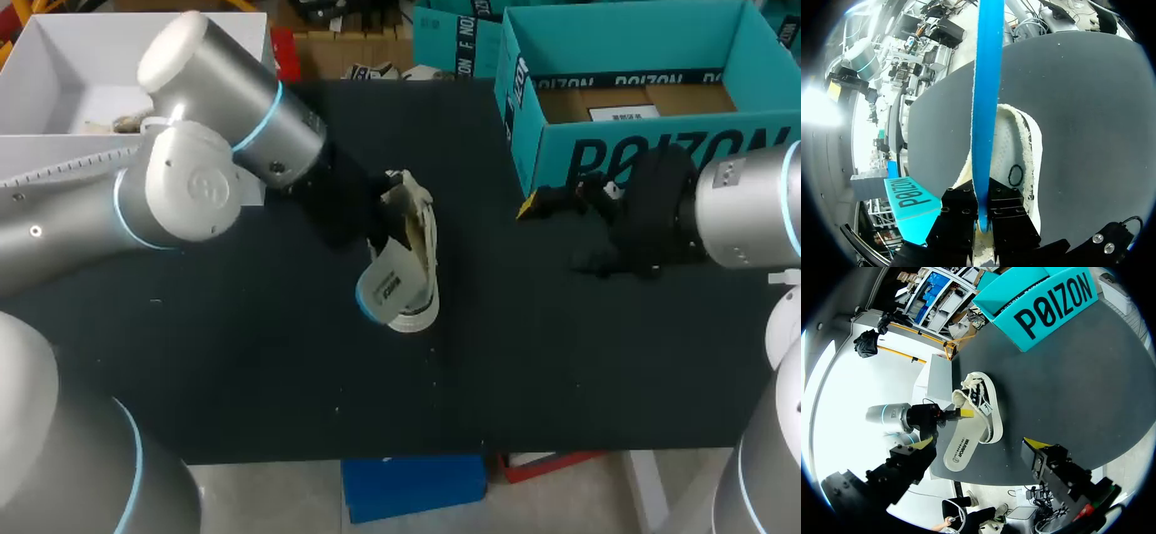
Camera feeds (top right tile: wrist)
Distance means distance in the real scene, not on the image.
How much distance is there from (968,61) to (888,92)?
13.377 feet

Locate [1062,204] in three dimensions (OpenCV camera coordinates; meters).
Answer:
(0.110, 0.092, 0.112)

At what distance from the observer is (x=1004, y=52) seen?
17.8 centimetres

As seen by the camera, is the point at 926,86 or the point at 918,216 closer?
the point at 918,216

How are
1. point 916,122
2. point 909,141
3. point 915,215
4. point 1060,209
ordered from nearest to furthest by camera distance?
point 1060,209
point 915,215
point 916,122
point 909,141

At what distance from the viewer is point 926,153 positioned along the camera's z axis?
360mm

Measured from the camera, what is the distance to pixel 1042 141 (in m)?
0.139

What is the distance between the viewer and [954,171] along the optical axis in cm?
25.7

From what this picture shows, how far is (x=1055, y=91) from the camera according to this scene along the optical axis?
0.417ft

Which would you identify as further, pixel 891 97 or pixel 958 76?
pixel 891 97

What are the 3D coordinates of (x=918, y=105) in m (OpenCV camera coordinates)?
(-0.273, -0.136, 0.442)

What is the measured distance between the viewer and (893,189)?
32.3 centimetres

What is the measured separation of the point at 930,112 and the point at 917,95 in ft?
9.112

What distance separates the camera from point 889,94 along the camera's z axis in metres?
3.335

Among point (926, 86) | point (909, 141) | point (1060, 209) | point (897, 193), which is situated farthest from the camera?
point (926, 86)

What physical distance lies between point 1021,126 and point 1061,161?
78mm

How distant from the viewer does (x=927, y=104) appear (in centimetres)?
37.6

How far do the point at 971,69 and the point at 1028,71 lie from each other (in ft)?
0.446

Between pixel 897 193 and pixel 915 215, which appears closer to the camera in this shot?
pixel 915 215

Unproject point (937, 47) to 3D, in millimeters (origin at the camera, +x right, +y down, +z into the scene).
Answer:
(-732, -1452, 1396)

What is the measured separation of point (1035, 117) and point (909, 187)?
48.4 cm

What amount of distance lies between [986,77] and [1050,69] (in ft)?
0.492

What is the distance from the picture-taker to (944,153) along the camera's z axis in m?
0.284
